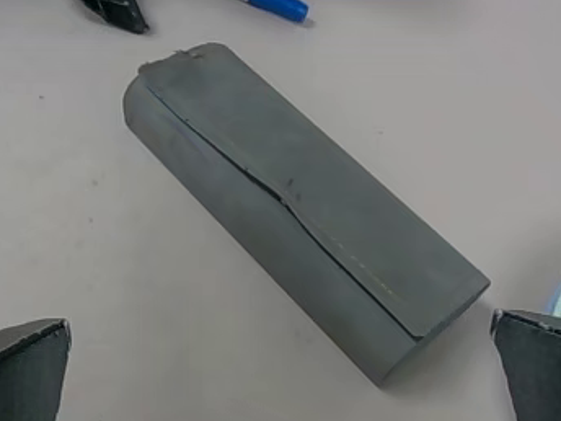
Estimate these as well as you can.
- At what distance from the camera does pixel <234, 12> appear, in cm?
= 34.4
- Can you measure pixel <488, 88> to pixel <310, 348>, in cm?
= 19.7
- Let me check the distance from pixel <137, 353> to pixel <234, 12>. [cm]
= 20.6
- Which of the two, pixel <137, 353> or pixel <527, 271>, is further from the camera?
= pixel <527, 271>
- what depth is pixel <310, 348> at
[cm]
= 22.4
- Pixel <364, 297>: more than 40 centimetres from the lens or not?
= Nope.
